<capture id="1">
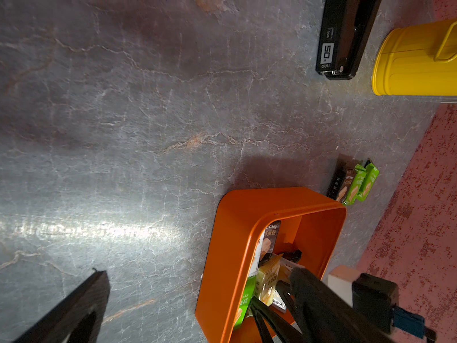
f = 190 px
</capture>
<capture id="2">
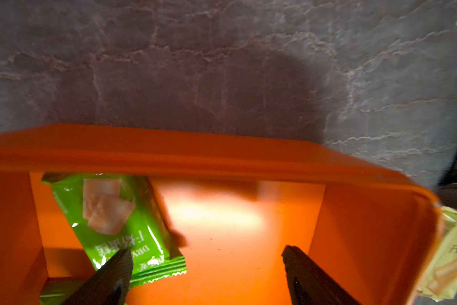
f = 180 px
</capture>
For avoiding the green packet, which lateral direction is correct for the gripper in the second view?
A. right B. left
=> A
